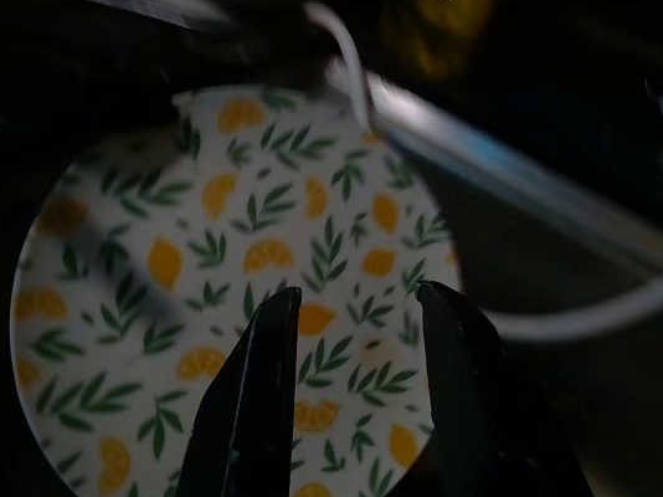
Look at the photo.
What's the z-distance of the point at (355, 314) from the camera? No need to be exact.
264 millimeters.

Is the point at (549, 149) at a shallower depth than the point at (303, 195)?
Nope.

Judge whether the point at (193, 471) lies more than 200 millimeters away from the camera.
Nope.

